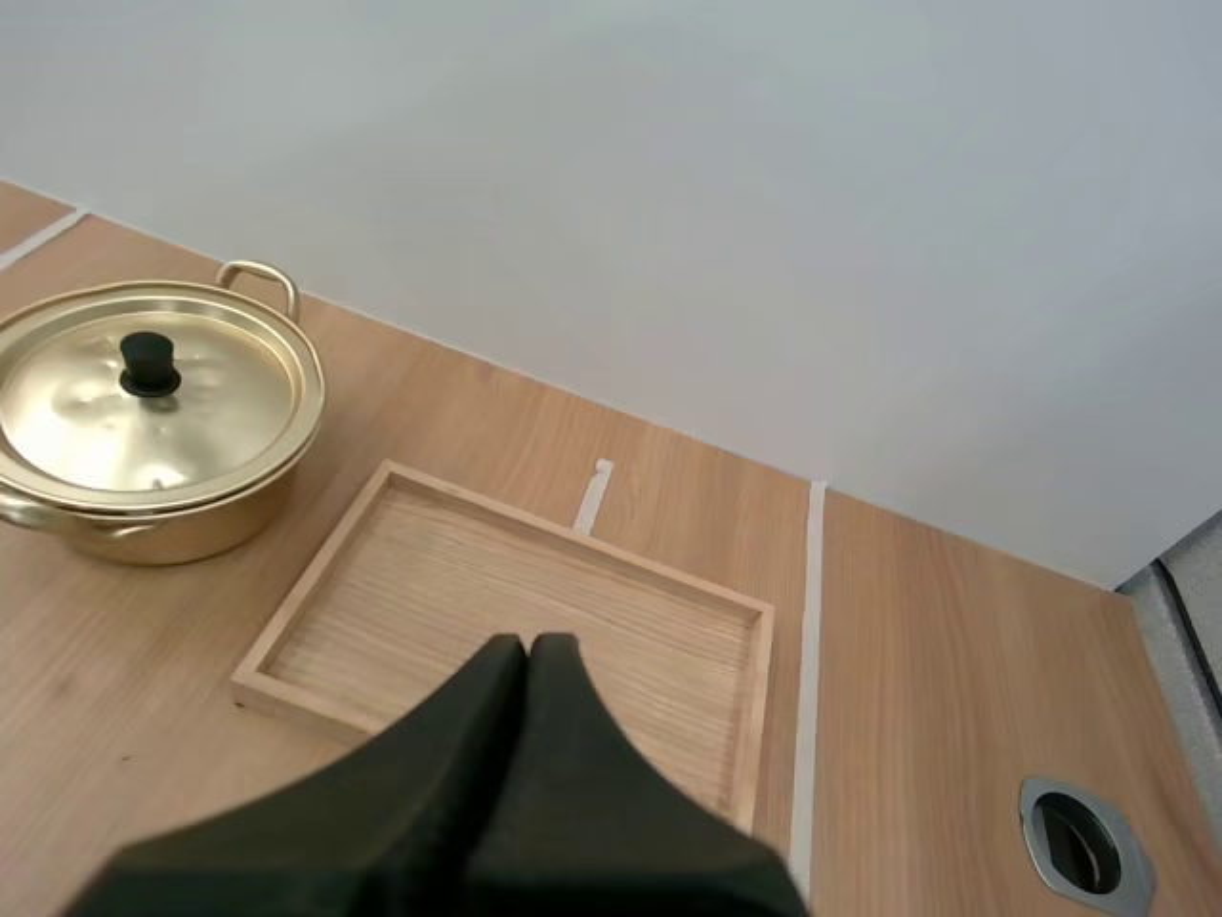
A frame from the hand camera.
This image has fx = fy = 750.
Input: Of the wooden tray and the black knob, which lies nearer to the camera?
Output: The black knob.
Input: How far is the black knob near column 151, row 365 to the wooden tray near column 518, row 612?
Output: Roughly 0.230 m.
Input: How long is the black knob, as best you can tell?
Output: Roughly 0.033 m.
